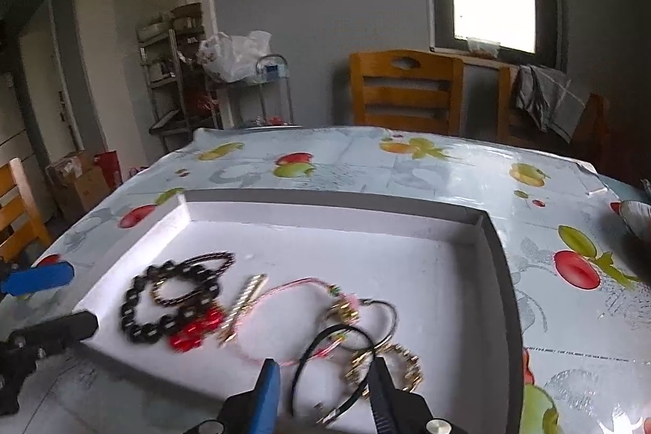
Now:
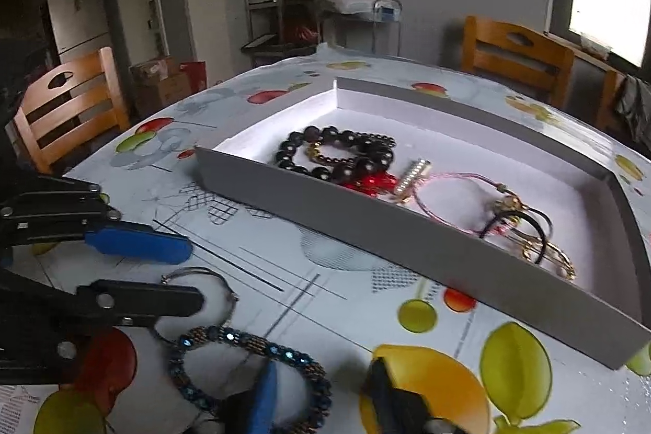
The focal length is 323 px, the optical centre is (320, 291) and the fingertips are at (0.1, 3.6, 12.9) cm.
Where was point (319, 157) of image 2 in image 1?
[158, 300]
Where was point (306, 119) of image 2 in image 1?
[156, 249]
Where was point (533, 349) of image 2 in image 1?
out of view
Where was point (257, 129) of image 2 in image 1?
[109, 276]
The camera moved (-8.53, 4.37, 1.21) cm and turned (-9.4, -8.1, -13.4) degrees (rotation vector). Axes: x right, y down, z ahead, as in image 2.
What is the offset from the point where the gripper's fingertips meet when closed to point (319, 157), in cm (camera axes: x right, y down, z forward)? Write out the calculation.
Match in image 1: (158, 300)
Lens distortion: too large to triangulate
Estimated depth ~ 22.7 cm
Right of the camera ~ -0.1 cm
Down from the camera ~ -10.0 cm
Offset = (right, down, depth) - fingertips = (-0.1, -10.0, 22.7) - (0.1, 3.6, 12.9) = (-0.2, -13.6, 9.8) cm
Is that point where the fingertips would close? no
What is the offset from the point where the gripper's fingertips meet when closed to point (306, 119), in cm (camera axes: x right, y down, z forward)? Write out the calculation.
Match in image 1: (156, 249)
Lens distortion: too large to triangulate
Estimated depth ~ 27.7 cm
Right of the camera ~ -1.4 cm
Down from the camera ~ -16.4 cm
Offset = (right, down, depth) - fingertips = (-1.4, -16.4, 27.7) - (0.1, 3.6, 12.9) = (-1.5, -20.0, 14.8) cm
Is that point where the fingertips would close? no
